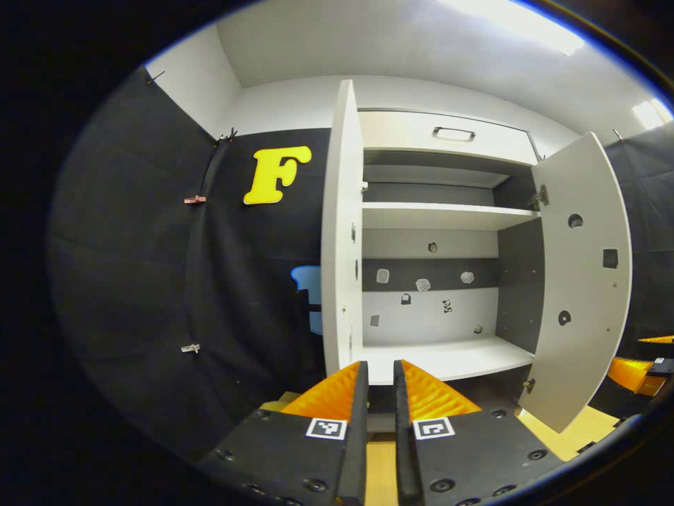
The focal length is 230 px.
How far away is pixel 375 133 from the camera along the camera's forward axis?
449 mm

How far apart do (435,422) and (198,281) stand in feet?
3.19

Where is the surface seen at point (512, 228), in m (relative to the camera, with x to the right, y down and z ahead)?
(0.508, -0.086, 0.509)

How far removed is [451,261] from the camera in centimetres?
62.1

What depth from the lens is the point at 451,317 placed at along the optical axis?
59.9 centimetres

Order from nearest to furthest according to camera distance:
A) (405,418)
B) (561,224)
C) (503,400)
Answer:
(405,418), (561,224), (503,400)

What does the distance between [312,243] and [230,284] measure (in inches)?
14.73

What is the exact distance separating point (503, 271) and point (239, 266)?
915 millimetres

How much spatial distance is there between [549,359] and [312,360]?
2.431 feet

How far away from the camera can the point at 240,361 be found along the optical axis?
768mm

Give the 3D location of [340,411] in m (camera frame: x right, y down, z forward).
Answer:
(-0.002, 0.079, 0.076)

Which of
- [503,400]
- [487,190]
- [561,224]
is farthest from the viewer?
[487,190]

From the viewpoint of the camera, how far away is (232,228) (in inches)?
31.99

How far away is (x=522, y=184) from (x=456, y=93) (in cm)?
85.1

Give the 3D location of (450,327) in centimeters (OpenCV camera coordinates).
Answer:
(34.3, 26.4, 59.6)

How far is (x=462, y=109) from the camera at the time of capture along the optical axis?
0.76 meters

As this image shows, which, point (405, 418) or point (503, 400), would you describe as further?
point (503, 400)

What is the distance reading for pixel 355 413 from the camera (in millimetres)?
71

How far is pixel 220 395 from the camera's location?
76.8cm

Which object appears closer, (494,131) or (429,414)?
(429,414)

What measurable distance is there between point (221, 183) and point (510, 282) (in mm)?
1159

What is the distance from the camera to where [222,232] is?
2.666 feet
